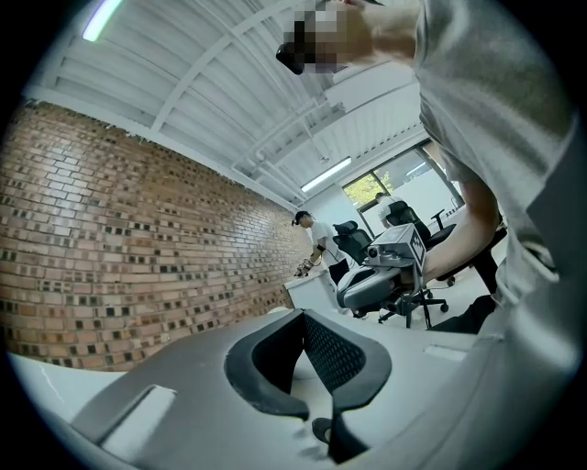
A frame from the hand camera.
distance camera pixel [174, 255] 79.3 centimeters
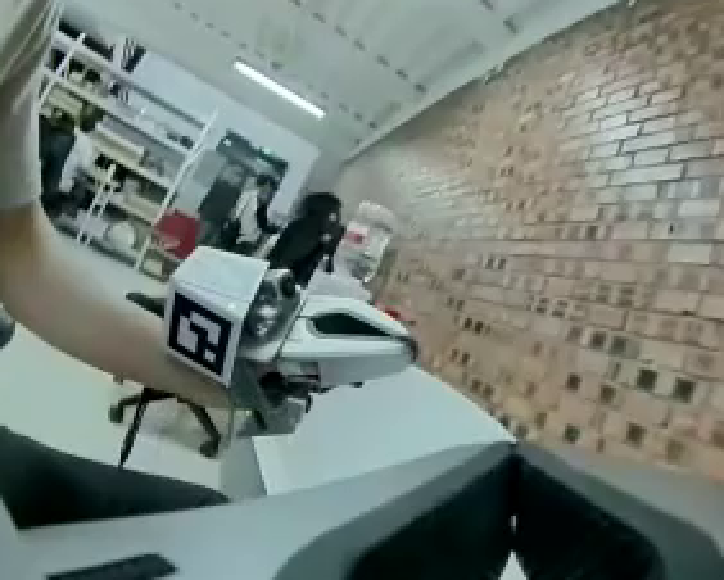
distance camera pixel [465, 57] 280.6 centimeters
